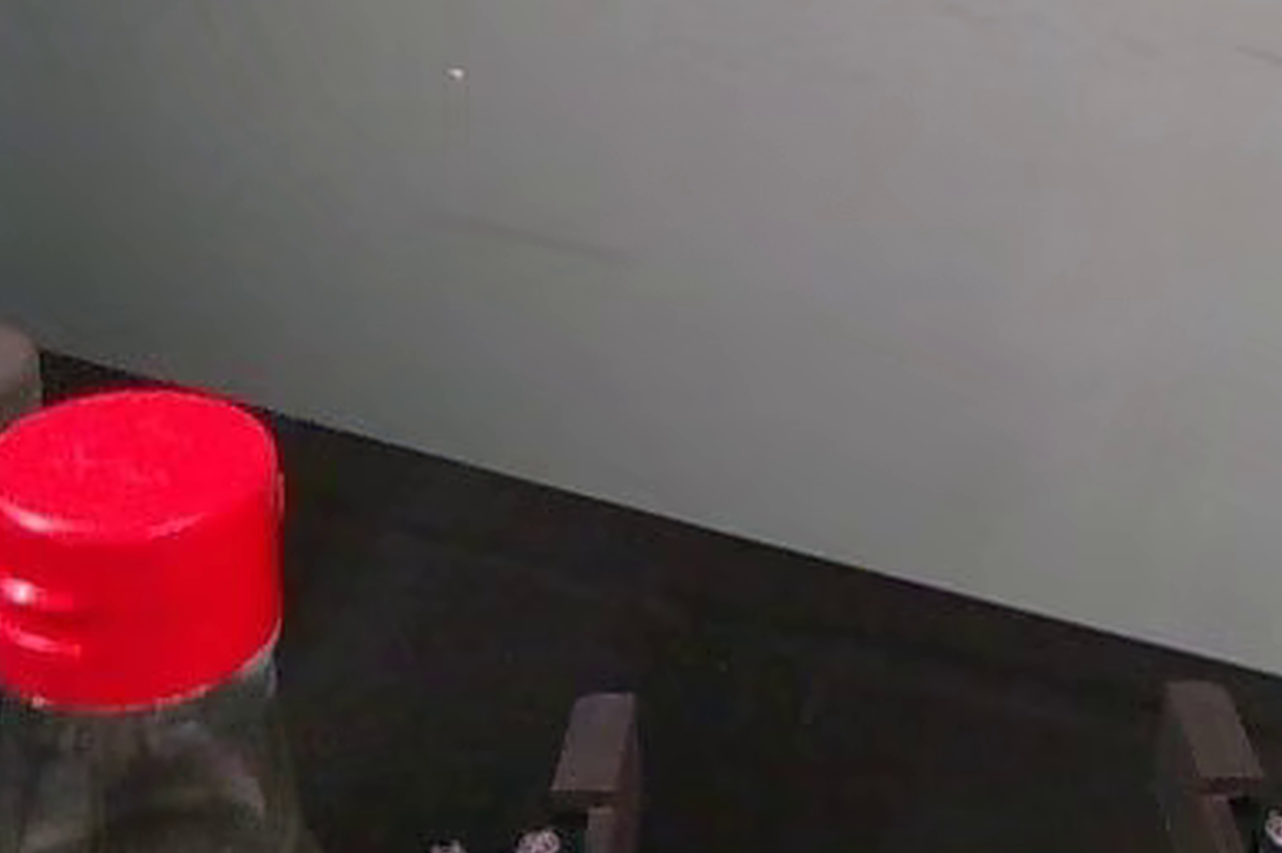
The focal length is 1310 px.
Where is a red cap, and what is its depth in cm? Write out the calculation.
Position in the image: (127, 504)
Opposite edges: (127, 391), (127, 709)
Apparent size = 709 - 391 = 318 px
Physical size: about 3.4 cm
Depth = focal length * physical size / apparent size = 1310 * 3.4 / 318 = 14.0 cm
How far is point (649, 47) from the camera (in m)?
0.684
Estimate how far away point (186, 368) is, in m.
0.817
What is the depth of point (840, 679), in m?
0.374
